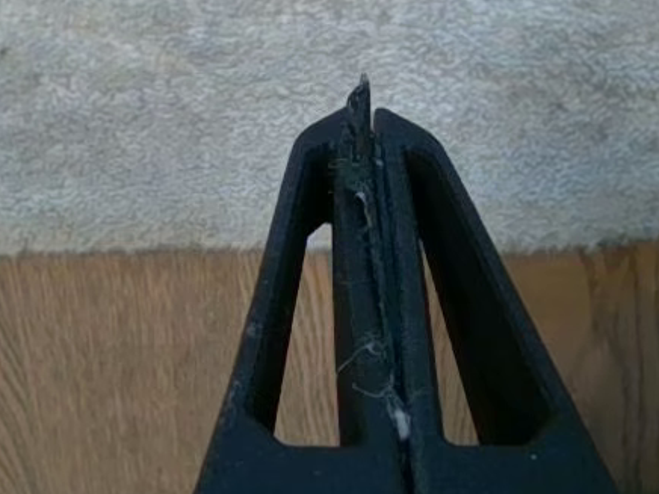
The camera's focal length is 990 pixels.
(1) camera to the surface at (528, 207) distance pls
(in mm)
Solution: Approximately 494 millimetres.
(2) depth check: the surface at (18, 401) beyond the surface at (522, 126)? Reply YES or NO.
Solution: YES.
(3) Work out how far the surface at (18, 401) is from the surface at (218, 250). (in mm)
Solution: 157 millimetres or so.
(4) Estimate the depth separation of the surface at (151, 370) relative to the surface at (572, 35). (in mm)
Solution: 98 millimetres more distance.
(5) Checking: how far is the surface at (218, 250) from my camera right now? (in mm)
Solution: 522 millimetres, roughly.
(6) does the camera sit more than 200 millimetres from the surface at (206, 185)
Reply YES or NO.
Solution: YES.
